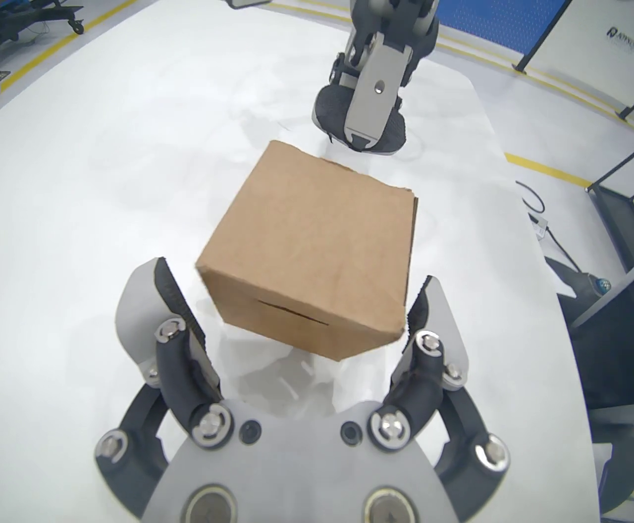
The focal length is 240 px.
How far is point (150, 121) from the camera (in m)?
0.226
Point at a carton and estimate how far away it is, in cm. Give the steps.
Location: (312, 248)
Endpoints: (220, 220), (406, 289)
Span in pixels = sqrt((406 - 220)^2 + (289 - 220)^2) = 198 px
Actual span ≈ 7.8 cm
Depth = focal length * actual span / span in pixels = 240 * 7.8 / 198 = 9.5 cm
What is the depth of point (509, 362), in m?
0.173
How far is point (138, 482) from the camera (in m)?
0.054
